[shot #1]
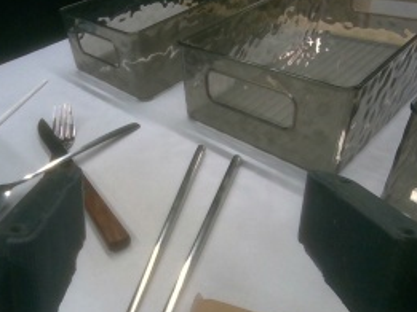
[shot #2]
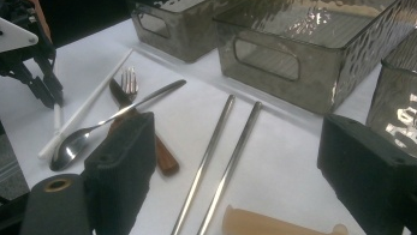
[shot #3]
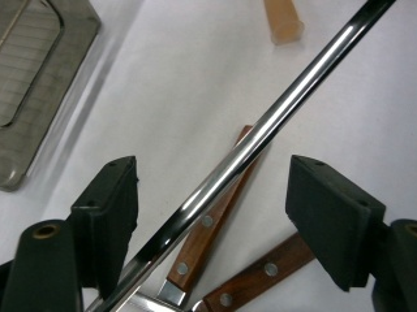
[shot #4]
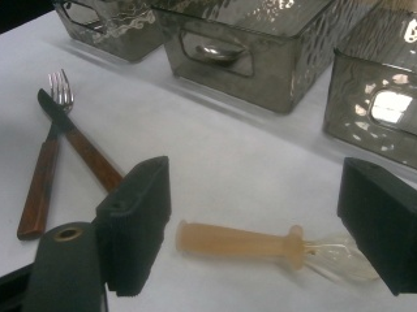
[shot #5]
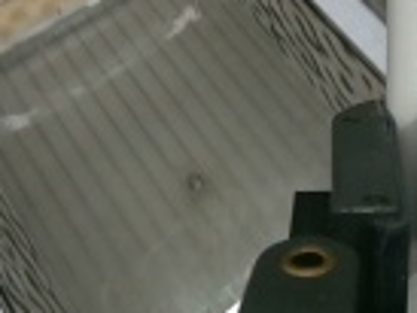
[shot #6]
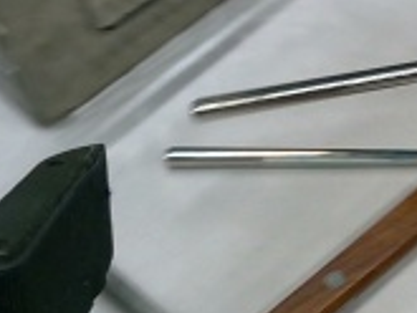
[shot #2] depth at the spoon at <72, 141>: 27 cm
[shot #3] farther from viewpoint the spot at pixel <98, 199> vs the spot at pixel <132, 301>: the spot at pixel <132, 301>
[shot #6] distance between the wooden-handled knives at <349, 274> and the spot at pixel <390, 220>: 3 cm
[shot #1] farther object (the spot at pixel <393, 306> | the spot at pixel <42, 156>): the spot at pixel <42, 156>
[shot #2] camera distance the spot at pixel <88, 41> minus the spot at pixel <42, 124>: 18 cm
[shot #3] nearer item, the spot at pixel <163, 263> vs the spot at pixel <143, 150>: the spot at pixel <163, 263>
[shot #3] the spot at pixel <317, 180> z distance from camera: 8 cm
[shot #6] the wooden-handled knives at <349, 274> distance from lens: 18 cm
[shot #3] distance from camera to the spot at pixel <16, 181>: 18 cm
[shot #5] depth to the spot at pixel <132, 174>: 33 cm
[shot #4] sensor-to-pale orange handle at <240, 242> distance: 18 cm
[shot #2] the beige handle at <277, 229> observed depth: 17 cm
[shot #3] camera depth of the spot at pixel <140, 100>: 19 cm
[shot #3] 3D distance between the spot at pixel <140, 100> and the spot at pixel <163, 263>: 11 cm
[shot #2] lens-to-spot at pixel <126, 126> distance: 9 cm
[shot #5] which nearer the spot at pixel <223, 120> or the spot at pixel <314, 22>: the spot at pixel <314, 22>
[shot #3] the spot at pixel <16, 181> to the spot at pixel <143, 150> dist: 9 cm
